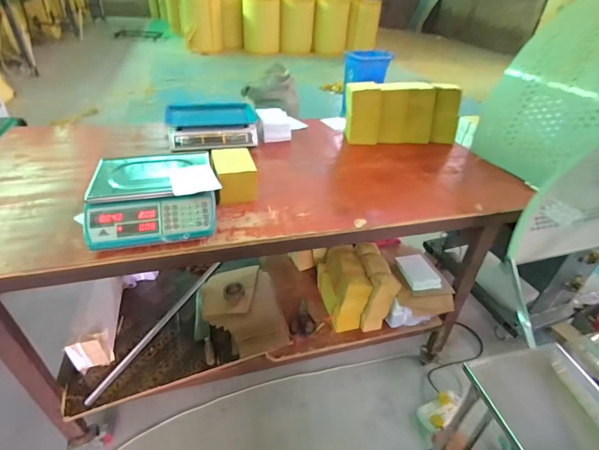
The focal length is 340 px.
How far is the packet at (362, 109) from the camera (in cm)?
138.5
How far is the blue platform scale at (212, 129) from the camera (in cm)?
129.7
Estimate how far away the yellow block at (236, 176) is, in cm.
101.8
